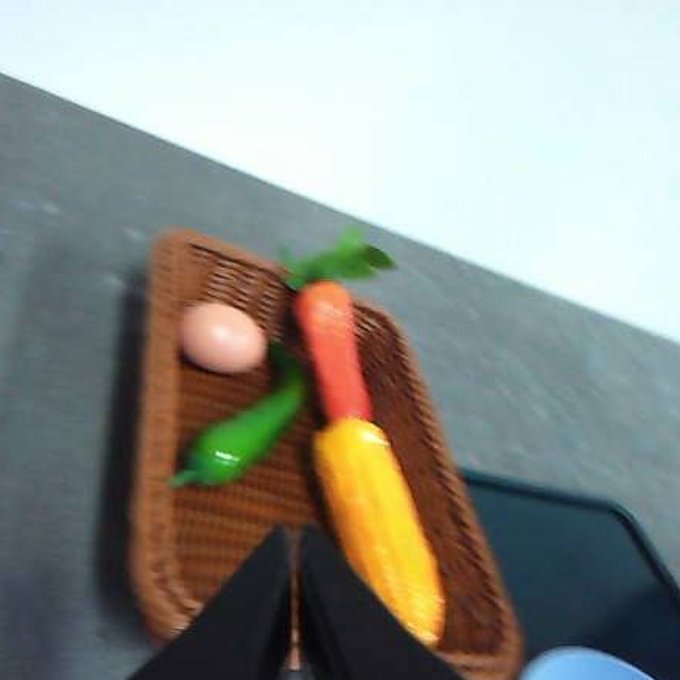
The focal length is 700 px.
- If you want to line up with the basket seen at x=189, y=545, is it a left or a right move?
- Left.
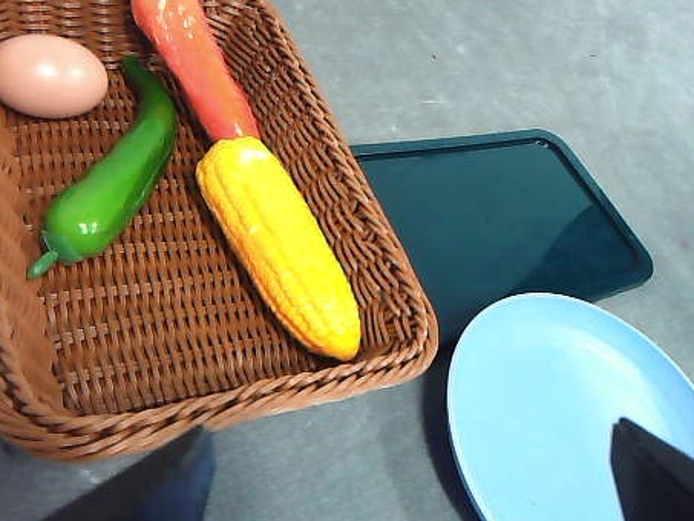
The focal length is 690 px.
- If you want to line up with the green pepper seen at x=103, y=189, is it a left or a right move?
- Left.
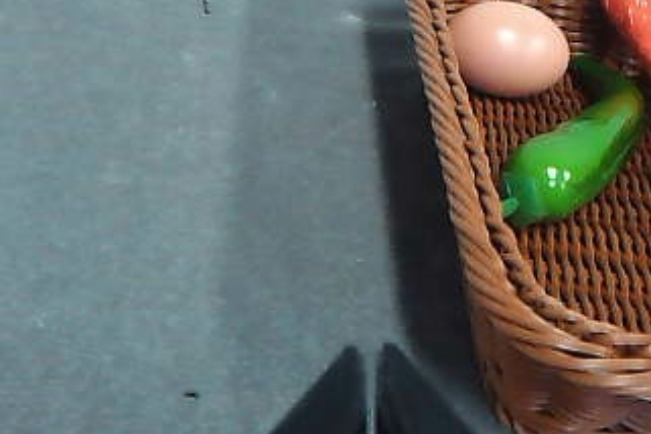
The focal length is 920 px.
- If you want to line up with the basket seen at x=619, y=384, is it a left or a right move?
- Right.
